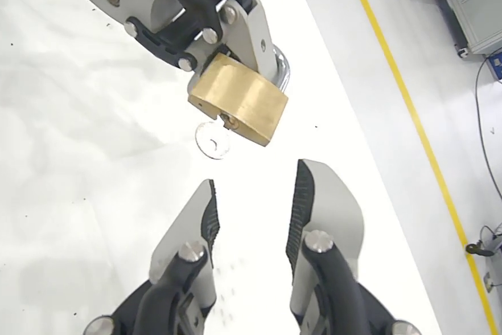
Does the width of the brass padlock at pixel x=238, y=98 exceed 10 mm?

yes

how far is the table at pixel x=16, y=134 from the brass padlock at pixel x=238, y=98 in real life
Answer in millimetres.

That's roughly 254 mm.

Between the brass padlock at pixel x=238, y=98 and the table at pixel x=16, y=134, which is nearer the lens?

The brass padlock sits closer.

